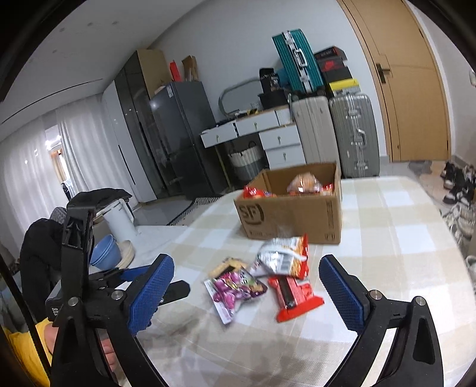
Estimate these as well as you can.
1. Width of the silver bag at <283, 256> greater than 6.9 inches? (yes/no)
no
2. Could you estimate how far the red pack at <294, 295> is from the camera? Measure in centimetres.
Its depth is about 23.9 centimetres.
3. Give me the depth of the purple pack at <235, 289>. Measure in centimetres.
25.9 centimetres from the camera.
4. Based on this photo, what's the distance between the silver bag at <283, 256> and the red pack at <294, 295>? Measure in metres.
roughly 0.073 metres
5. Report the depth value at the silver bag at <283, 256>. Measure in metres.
0.294 metres.
